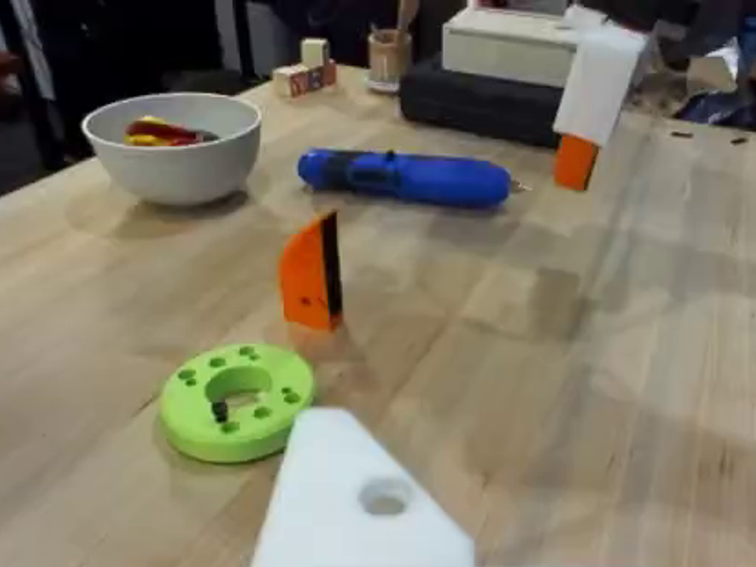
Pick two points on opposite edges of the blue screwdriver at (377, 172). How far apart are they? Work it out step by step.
True size ≈ 21.2 cm
Endpoints: (299, 164), (516, 188)
Size in pixels = √((516 − 299)² + (188 − 164)²) = 218 px
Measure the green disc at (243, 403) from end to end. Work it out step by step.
True size ≈ 8.2 cm
Endpoints: (162, 403), (308, 403)
Size in pixels = 308 − 162 = 146 px
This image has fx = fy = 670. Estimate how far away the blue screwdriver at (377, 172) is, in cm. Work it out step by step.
Depth = focal length × true size / size in pixels = 670 × 21.2 / 218 = 65.2 cm
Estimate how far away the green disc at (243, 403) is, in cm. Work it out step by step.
Depth = focal length × true size / size in pixels = 670 × 8.2 / 146 = 37.6 cm
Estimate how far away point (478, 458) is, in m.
0.385
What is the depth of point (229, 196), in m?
0.648
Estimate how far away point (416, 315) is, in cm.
49.8
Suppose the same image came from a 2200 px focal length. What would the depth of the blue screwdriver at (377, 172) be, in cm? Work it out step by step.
Depth = focal length × true size / size in pixels = 2200 × 21.2 / 218 = 213.9 cm
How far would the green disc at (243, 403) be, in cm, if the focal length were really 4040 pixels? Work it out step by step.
Depth = focal length × true size / size in pixels = 4040 × 8.2 / 146 = 226.9 cm
